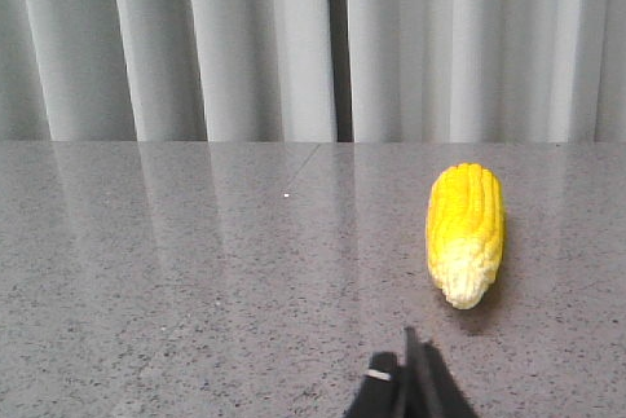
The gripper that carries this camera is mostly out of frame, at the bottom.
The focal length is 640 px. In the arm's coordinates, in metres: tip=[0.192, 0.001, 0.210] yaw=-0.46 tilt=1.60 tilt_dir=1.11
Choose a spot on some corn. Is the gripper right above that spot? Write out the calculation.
Corn: at (466, 215)
Spot straight below the gripper: below the image
Error right in the image ≈ 0.032 m
Error up in the image ≈ 0.257 m
Image right, in the arm's axes = (cos(yaw), sin(yaw)) = (cos(-0.46), sin(-0.46)) = (0.896, -0.444)
Image up, in the arm's axes = (-sin(yaw), cos(yaw)) = (0.444, 0.896)
Move = error right × image right + error up × image up = 0.032 × (0.896, -0.444) + 0.257 × (0.444, 0.896) = (0.143, 0.216) m
New position = tip + move = (0.192, 0.001) + (0.143, 0.216) = (0.335, 0.217) m
Length of the move = √(0.143² + 0.216²) = 0.259 m
Lined up (within 0.02 m)? 0.259 ≥ 0.02, so no
